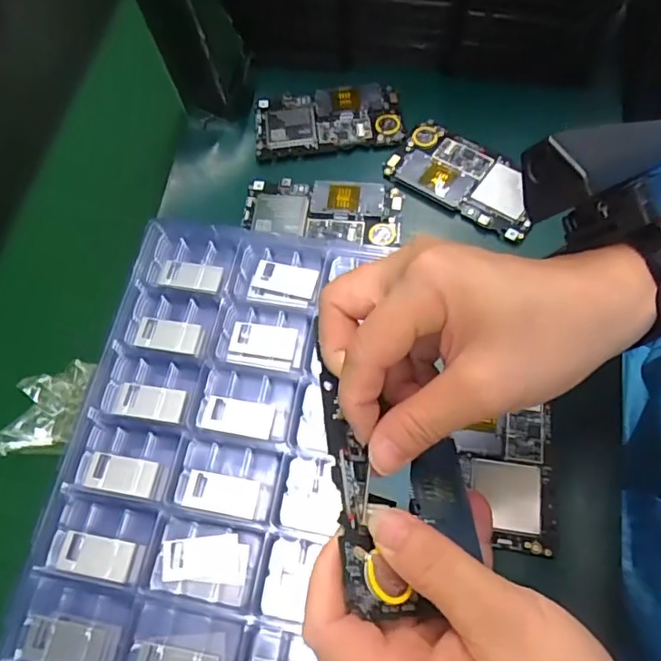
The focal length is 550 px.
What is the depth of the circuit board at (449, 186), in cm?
43.4
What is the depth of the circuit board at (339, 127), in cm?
47.0
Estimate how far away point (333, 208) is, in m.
0.433
